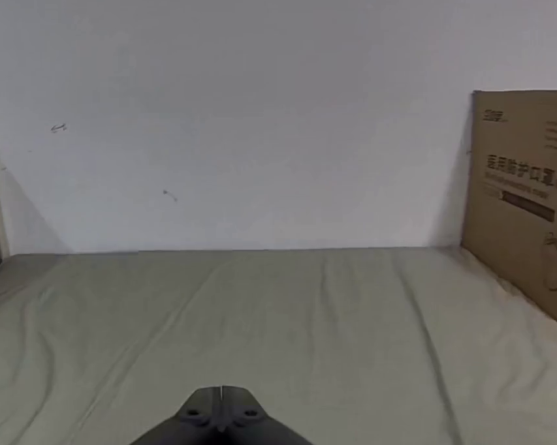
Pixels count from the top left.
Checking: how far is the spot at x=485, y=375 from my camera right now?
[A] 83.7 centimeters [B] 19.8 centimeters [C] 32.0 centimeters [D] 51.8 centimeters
[D] 51.8 centimeters
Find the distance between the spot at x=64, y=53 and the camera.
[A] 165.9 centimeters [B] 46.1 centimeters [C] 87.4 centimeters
[C] 87.4 centimeters
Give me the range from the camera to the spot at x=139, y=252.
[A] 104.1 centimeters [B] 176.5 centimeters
[A] 104.1 centimeters
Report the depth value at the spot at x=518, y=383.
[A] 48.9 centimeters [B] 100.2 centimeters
[A] 48.9 centimeters
